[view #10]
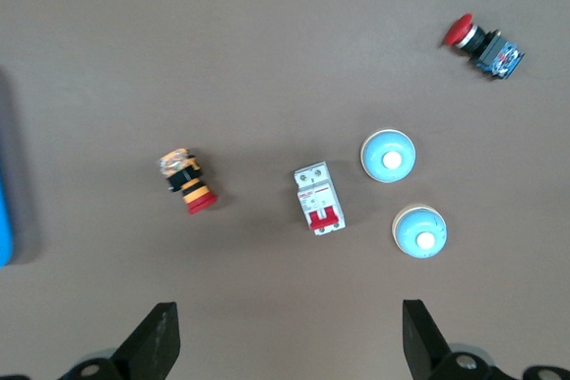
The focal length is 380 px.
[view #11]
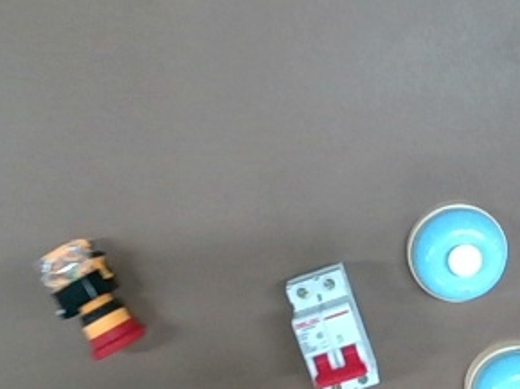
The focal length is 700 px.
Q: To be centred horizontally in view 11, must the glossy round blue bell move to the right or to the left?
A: Left
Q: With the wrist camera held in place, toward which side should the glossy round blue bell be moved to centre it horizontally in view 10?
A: Left
